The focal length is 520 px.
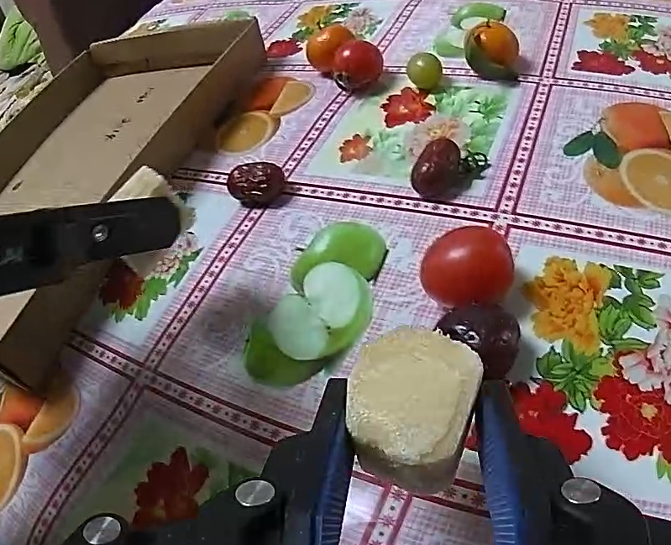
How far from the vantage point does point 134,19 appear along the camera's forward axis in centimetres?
140.6

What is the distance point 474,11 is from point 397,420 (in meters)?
0.351

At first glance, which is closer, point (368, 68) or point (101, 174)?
point (368, 68)

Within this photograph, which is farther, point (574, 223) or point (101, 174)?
point (101, 174)

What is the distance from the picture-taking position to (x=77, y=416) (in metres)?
0.209

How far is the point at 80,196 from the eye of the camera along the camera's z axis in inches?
12.43

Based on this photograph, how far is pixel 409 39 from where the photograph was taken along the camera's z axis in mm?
347

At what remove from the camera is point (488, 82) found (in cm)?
29.0

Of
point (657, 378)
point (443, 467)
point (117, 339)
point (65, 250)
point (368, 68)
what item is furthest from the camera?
point (368, 68)

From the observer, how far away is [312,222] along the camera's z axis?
0.249 metres

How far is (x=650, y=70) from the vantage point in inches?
10.32

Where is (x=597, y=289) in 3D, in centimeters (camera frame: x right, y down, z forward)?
(10.1, 0.7, 18.2)

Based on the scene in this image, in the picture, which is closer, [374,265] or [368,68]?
[374,265]

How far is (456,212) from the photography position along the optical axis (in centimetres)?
22.9

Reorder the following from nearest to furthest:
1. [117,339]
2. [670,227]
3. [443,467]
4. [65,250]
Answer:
[443,467], [65,250], [670,227], [117,339]

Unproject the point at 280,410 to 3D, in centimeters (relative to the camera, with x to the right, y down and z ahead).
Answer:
(-2.1, 5.1, 18.8)

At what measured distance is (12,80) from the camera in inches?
78.02

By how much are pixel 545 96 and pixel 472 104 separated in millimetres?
44

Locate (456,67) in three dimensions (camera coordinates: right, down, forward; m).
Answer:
(0.075, -0.133, 0.309)

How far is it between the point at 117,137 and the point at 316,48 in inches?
6.36

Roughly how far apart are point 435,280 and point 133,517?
0.144m

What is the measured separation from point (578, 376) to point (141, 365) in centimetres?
18.0

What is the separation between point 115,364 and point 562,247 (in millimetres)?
206
